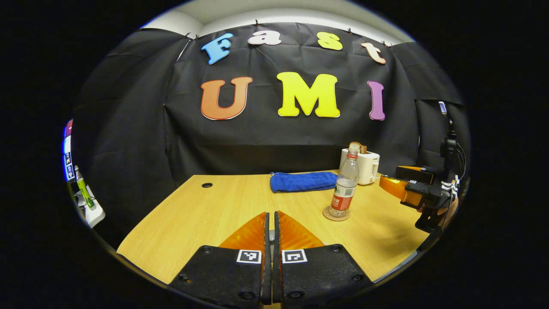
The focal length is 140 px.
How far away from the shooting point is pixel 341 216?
0.332m

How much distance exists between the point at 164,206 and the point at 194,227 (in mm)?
185

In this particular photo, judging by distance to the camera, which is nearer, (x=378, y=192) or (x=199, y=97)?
(x=378, y=192)

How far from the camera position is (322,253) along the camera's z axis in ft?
0.203

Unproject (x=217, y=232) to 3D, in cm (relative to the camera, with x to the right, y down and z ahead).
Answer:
(-14.1, 21.9, 28.0)

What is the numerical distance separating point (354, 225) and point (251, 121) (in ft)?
2.221

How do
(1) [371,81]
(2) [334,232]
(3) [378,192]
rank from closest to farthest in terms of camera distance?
1. (2) [334,232]
2. (3) [378,192]
3. (1) [371,81]

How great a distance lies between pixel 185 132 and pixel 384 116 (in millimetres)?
1242

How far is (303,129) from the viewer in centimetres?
69.8

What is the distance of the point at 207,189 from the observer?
20.79 inches

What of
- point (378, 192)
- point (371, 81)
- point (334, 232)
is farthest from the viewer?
point (371, 81)

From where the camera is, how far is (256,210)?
40.3 cm

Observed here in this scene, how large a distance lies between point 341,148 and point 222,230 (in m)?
0.727

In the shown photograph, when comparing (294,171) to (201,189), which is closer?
(201,189)

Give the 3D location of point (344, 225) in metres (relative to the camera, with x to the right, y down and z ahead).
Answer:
(0.197, 0.214, 0.294)

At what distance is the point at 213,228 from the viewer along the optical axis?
29.3 centimetres

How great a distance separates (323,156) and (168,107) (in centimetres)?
99.7

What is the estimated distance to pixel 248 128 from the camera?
27.35 inches

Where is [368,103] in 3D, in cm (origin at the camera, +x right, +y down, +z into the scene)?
(58.8, -37.4, 63.5)

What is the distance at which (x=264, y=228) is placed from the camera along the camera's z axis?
0.361 ft

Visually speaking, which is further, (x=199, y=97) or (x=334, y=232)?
(x=199, y=97)

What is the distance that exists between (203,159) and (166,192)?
374 mm

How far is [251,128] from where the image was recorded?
2.282 ft
